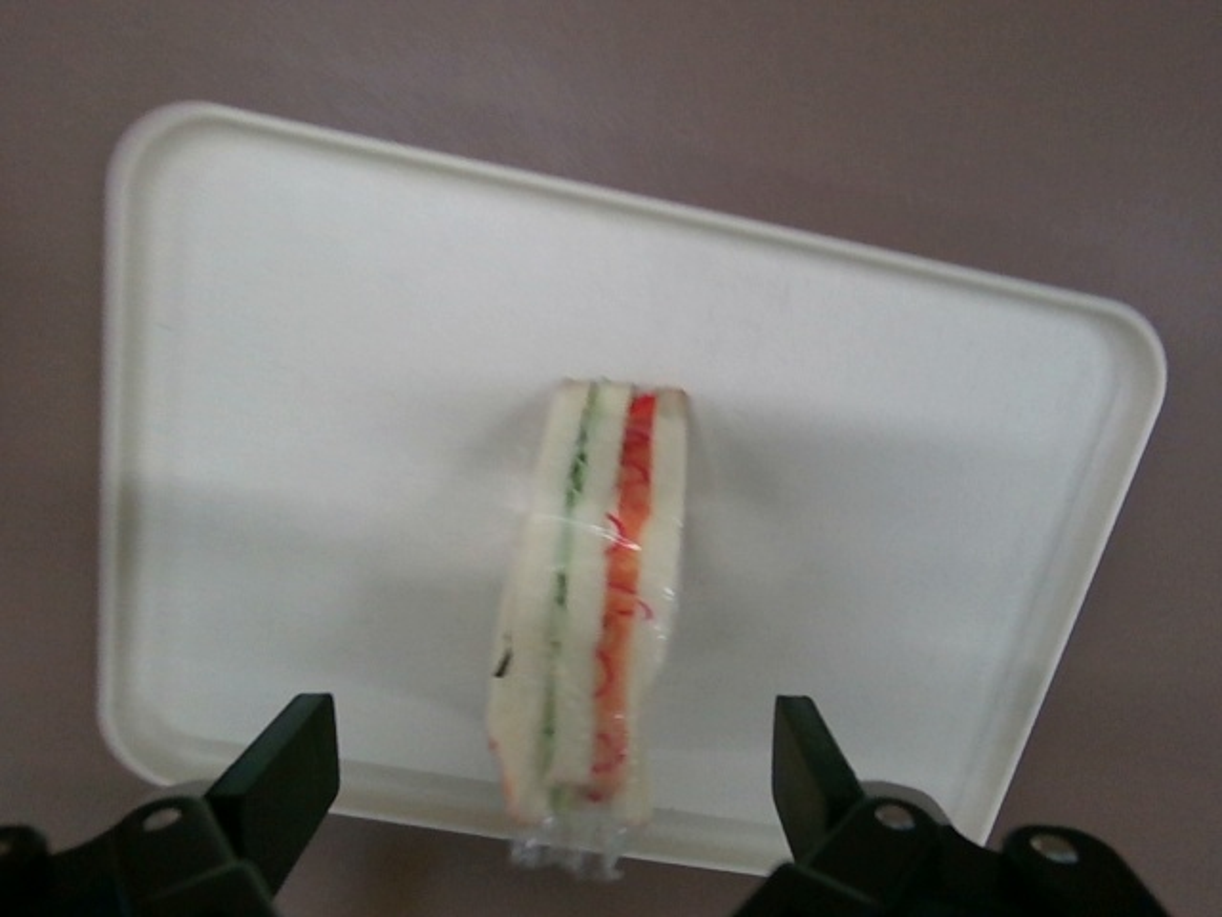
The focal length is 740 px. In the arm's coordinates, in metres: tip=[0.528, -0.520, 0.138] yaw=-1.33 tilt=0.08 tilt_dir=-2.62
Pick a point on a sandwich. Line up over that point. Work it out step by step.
Sandwich: at (594, 595)
Where the gripper would land: (569, 596)
Offset right in the picture ≈ 0.007 m
Offset up in the picture ≈ 0.000 m
Picture right, in the arm's axes = (cos(yaw), sin(yaw)) = (cos(-1.33), sin(-1.33)) = (0.238, -0.971)
Picture up, in the arm's axes = (-sin(yaw), cos(yaw)) = (0.971, 0.238)
Move = offset right × picture right + offset up × picture up = 0.007 × (0.238, -0.971) + 0.000 × (0.971, 0.238) = (0.002, -0.007) m
New position = tip + move = (0.528, -0.520) + (0.002, -0.007) = (0.530, -0.527) m
Distance to move = √(0.002² + (-0.007)²) = 0.007 m
Lined up before moving (within 0.02 m)? 0.007 < 0.02, so yes
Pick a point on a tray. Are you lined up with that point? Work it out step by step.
Tray: at (289, 383)
Where the gripper would land: (569, 596)
Offset right in the picture ≈ -0.105 m
Offset up in the picture ≈ 0.057 m
Picture right, in the arm's axes = (cos(yaw), sin(yaw)) = (cos(-1.33), sin(-1.33)) = (0.238, -0.971)
Picture up, in the arm's axes = (-sin(yaw), cos(yaw)) = (0.971, 0.238)
Move = offset right × picture right + offset up × picture up = -0.105 × (0.238, -0.971) + 0.057 × (0.971, 0.238) = (0.030, 0.116) m
New position = tip + move = (0.528, -0.520) + (0.030, 0.116) = (0.558, -0.404) m
Distance to move = √(0.030² + 0.116²) = 0.120 m
Lined up (within 0.02 m)? 0.120 ≥ 0.02, so no
